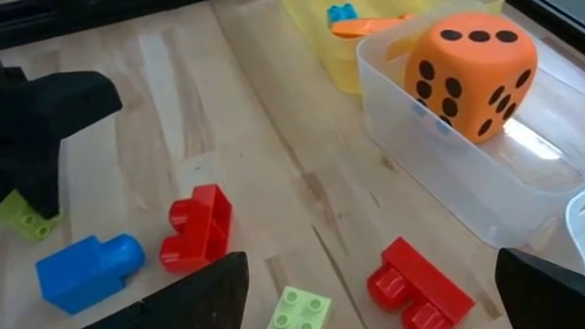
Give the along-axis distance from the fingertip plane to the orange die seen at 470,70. 19.8 cm
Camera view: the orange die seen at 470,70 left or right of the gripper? Right
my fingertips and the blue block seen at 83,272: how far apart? 22.8 cm
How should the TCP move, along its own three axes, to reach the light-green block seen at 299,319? 3.9 cm to the left; 9.1 cm down; 9.9 cm forward
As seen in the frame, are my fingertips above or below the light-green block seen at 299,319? Above
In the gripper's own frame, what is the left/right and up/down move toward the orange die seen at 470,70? 8.1 cm to the right; 5.3 cm up
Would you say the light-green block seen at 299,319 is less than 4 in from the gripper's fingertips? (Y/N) N
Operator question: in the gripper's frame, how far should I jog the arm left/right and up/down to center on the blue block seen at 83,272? 18.2 cm to the left; 7.0 cm down
